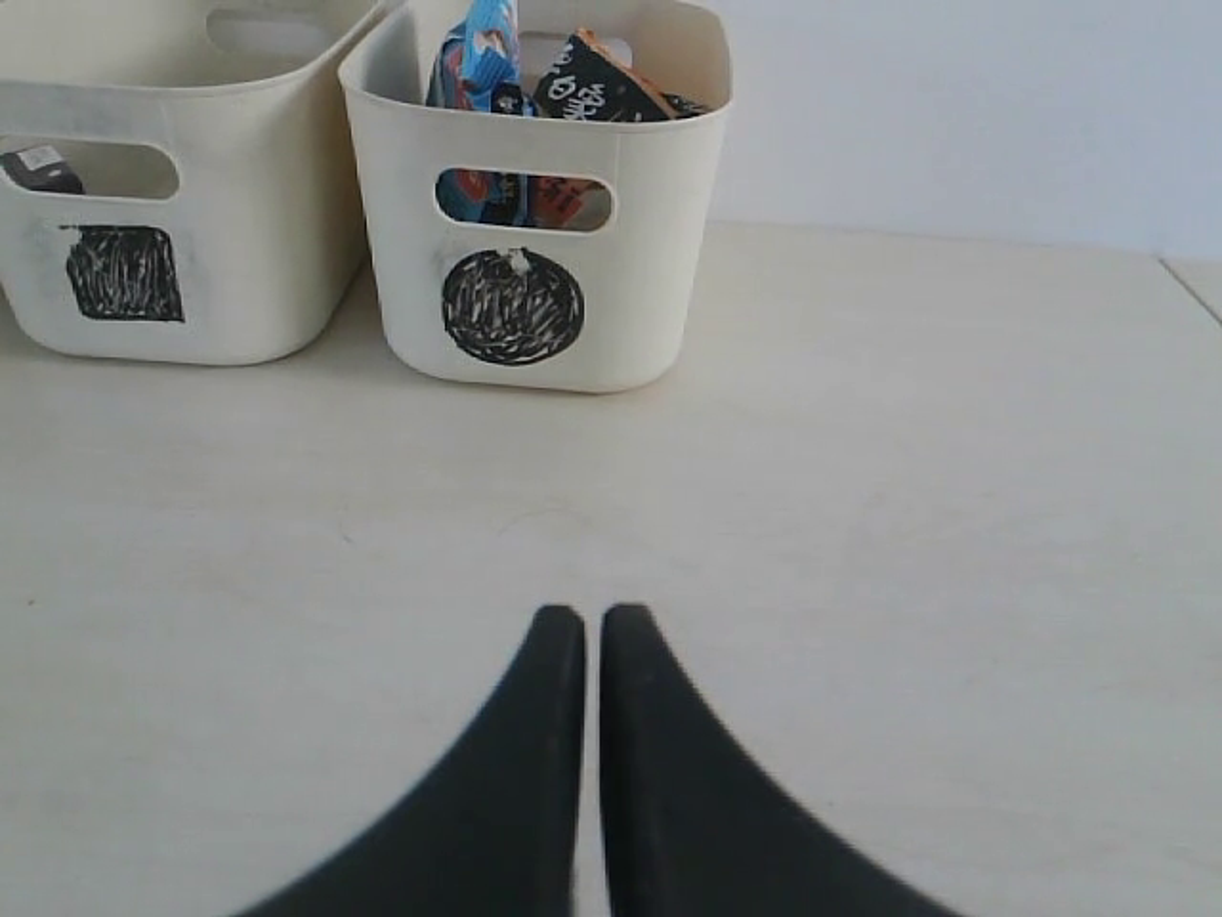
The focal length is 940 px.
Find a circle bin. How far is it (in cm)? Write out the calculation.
Location: (617, 281)
Edges: (365, 195), (709, 195)
Size in pixels = 709 − 365 = 344 px
Real size ≈ 15.6 cm
Distance from the camera = focal length × real size / size in pixels = 940 × 15.6 / 344 = 42.6 cm
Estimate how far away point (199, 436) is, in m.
0.43
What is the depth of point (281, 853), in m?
0.28
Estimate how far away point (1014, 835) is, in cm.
29.5
